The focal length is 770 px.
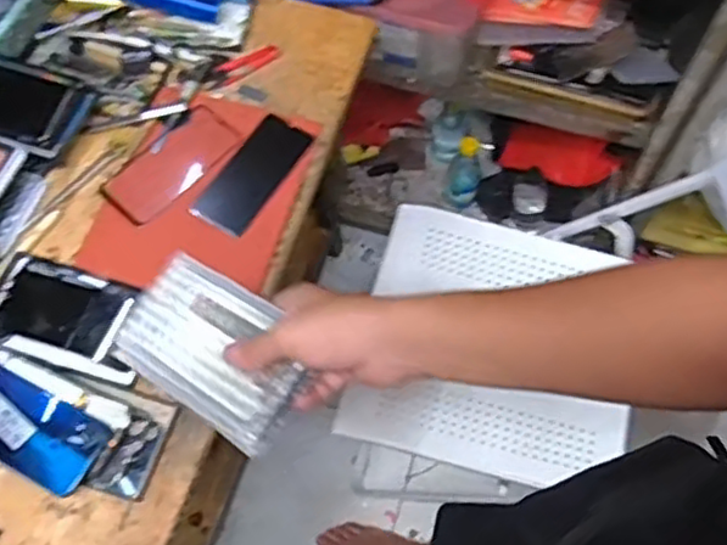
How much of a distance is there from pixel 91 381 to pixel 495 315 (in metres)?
0.477

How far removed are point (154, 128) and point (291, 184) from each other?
0.171 m

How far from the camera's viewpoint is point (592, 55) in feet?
3.279

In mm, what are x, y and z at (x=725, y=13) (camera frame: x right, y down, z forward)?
(375, -268, 772)

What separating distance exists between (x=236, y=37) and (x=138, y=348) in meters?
0.484

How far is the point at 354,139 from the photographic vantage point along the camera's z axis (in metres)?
1.509

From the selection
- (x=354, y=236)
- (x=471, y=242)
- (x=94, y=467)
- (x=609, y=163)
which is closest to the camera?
(x=94, y=467)

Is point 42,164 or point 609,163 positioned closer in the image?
point 42,164

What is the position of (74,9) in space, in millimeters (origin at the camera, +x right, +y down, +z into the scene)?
(-342, -314, 952)

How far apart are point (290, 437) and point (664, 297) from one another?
106.3 cm

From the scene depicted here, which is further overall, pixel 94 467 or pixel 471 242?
pixel 471 242

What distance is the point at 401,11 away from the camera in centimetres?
98.8

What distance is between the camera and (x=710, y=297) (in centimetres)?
40.8

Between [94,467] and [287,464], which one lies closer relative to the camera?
[94,467]

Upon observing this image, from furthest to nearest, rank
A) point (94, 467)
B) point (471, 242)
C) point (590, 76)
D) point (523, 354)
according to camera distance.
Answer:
point (471, 242)
point (590, 76)
point (94, 467)
point (523, 354)

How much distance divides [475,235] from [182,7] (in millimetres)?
512

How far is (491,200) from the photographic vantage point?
56.81 inches

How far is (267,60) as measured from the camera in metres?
0.937

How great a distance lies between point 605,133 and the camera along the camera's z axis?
112.3 centimetres

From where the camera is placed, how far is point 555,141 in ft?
4.271

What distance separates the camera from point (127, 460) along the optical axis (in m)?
0.769

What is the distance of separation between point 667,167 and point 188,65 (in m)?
0.645

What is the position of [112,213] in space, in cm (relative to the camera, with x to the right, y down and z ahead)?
(-27.3, -6.5, 87.3)
